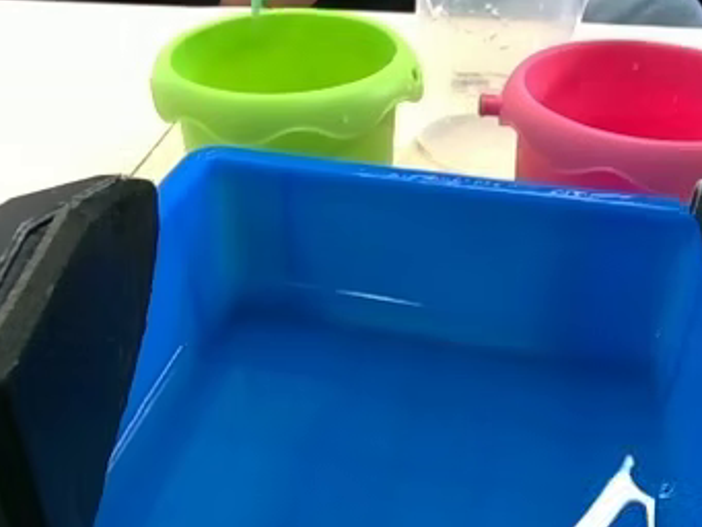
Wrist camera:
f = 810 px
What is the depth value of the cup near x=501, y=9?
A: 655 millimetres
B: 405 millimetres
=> B
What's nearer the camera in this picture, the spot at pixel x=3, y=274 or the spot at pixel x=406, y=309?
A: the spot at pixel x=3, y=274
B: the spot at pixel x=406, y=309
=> A
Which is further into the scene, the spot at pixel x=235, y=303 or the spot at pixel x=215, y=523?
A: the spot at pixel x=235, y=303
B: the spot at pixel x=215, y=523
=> A
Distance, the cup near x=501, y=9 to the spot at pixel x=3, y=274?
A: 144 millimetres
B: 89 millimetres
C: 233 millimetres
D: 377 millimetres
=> D
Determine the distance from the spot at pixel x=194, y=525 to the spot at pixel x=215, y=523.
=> 6 millimetres.
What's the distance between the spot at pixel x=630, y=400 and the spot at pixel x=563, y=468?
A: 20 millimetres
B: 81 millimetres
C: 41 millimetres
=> C
